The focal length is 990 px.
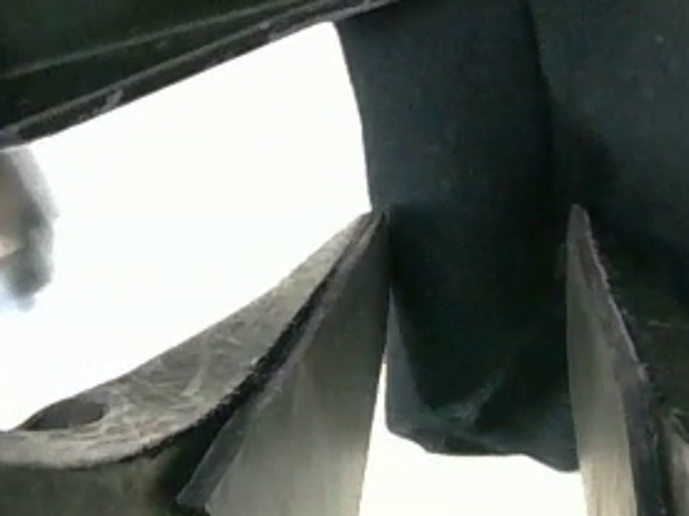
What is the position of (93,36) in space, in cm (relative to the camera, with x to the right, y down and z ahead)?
(-3.2, -2.9, 13.0)

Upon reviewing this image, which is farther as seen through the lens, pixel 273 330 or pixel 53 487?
pixel 273 330

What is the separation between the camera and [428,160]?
0.149 meters

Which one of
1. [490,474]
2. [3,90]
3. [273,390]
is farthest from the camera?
[490,474]

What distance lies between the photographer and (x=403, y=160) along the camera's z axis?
151 millimetres

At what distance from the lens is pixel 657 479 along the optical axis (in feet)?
0.200

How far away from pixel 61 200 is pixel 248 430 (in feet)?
1.056

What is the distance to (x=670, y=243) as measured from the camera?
5.36 inches

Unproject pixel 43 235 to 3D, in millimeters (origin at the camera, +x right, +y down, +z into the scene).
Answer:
(-117, -10, 414)

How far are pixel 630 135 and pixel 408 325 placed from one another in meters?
0.047

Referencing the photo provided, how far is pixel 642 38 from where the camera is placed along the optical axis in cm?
12.7

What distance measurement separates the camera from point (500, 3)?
141 mm

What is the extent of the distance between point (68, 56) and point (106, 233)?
23.1 cm

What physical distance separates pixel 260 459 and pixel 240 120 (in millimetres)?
171

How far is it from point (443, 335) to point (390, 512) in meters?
0.099

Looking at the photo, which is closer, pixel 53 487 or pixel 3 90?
pixel 53 487

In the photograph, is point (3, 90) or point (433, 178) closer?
point (3, 90)

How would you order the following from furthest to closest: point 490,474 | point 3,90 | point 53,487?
1. point 490,474
2. point 3,90
3. point 53,487

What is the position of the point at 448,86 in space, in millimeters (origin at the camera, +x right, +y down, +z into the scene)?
(15, -26, 145)

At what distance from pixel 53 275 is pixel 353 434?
0.316 metres

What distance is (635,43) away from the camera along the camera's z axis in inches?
5.06

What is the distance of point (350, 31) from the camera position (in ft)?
0.496

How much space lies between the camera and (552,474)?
185 millimetres
